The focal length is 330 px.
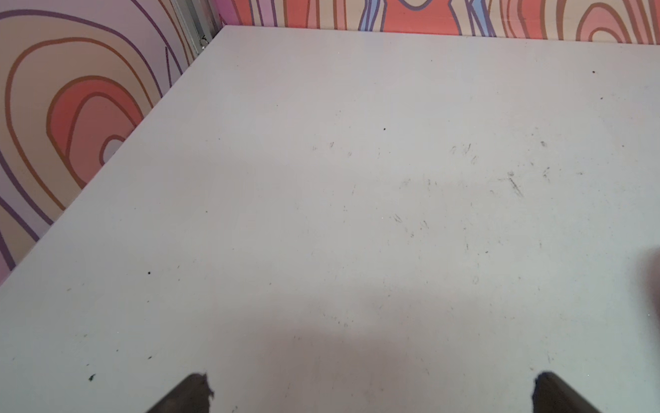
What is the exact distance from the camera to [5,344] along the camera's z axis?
19.7cm

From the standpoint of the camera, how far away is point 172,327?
19.0 centimetres

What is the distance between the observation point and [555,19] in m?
0.345

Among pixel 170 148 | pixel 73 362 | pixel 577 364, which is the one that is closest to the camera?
pixel 577 364

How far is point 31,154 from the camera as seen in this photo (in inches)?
11.36

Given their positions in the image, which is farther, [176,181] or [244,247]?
[176,181]

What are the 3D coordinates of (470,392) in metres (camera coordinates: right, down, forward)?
(0.065, 0.081, 0.149)

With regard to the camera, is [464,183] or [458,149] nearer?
[464,183]

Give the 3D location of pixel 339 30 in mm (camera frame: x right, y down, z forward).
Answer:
(13, -186, 379)

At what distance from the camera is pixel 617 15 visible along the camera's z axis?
0.328m

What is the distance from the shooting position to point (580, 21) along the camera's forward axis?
0.341m

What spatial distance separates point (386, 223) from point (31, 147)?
0.282 metres

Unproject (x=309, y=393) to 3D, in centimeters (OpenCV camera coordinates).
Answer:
(-0.9, 8.2, 16.0)

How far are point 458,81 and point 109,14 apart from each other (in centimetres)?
33.2

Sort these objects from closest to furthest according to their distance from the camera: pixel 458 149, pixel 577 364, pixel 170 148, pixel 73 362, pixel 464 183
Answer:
1. pixel 577 364
2. pixel 73 362
3. pixel 464 183
4. pixel 458 149
5. pixel 170 148

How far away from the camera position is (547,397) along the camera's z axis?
0.270ft

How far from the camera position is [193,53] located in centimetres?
44.7

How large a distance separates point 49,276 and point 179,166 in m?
0.099

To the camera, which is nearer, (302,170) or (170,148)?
(302,170)

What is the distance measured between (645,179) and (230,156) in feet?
0.985

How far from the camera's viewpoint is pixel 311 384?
162mm

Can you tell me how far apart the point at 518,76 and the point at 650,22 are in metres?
0.190

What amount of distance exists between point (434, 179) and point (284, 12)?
302 millimetres
